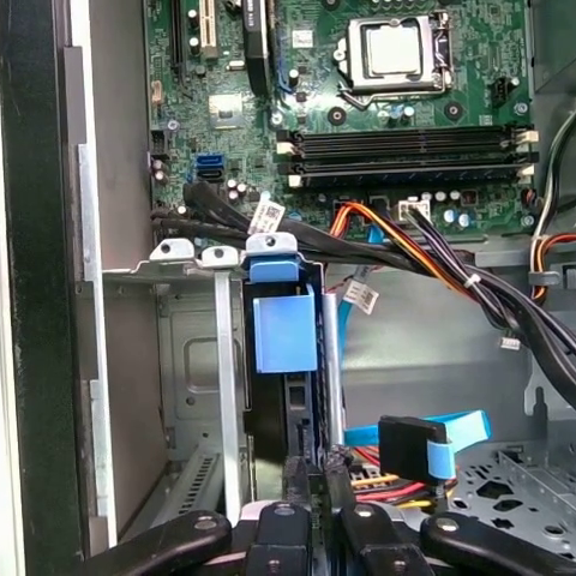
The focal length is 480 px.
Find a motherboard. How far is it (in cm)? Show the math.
Position in the image: (310, 107)
Edges: (151, 120), (531, 120)
Apparent span = 531 - 151 = 380 px
Actual span ≈ 24.4 cm
Distance from the camera = focal length × actual span / apparent span = 480 × 24.4 / 380 = 30.8 cm
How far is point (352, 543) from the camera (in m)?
0.097
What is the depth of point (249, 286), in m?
0.167
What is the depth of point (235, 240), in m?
0.249
